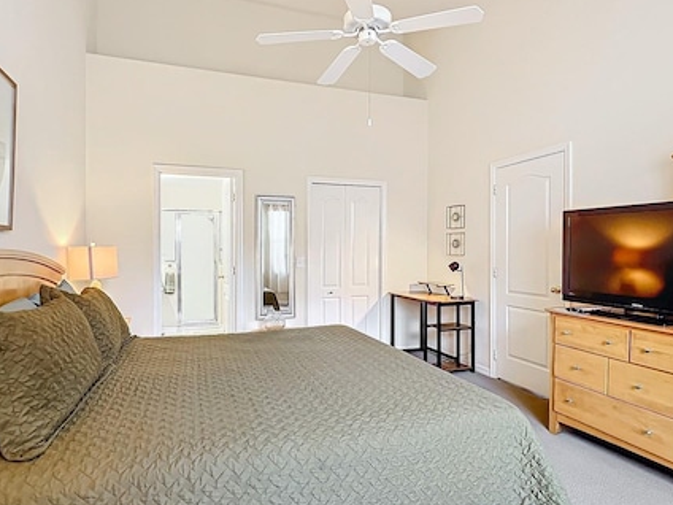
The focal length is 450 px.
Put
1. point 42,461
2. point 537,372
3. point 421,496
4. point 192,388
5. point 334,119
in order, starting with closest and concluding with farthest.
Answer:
point 42,461 < point 421,496 < point 192,388 < point 537,372 < point 334,119

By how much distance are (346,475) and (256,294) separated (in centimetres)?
340

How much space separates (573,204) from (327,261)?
98.2 inches

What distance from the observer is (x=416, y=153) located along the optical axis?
210 inches

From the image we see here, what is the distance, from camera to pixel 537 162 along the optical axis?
12.6ft

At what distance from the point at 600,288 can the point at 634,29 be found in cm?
180

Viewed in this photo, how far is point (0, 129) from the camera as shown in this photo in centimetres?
206

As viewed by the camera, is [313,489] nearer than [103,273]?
Yes

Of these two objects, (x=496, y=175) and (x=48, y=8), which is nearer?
(x=48, y=8)

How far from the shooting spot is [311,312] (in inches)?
194

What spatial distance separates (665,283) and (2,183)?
3.53 m

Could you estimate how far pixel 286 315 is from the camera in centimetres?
480

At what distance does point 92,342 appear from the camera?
1818 mm

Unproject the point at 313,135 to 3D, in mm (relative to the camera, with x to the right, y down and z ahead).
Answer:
(-259, -1279, 4839)

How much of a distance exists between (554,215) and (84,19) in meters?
4.30

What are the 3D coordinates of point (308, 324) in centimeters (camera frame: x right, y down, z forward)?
(-31, 78, 490)

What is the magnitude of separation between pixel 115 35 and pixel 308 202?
2507 mm

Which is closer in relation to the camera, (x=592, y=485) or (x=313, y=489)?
(x=313, y=489)

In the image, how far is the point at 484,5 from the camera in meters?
4.37

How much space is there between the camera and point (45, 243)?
111 inches

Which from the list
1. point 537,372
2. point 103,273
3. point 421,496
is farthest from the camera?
point 537,372

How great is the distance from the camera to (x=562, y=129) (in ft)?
11.8

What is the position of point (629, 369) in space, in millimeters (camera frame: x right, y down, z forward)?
(1665, 662, 2599)
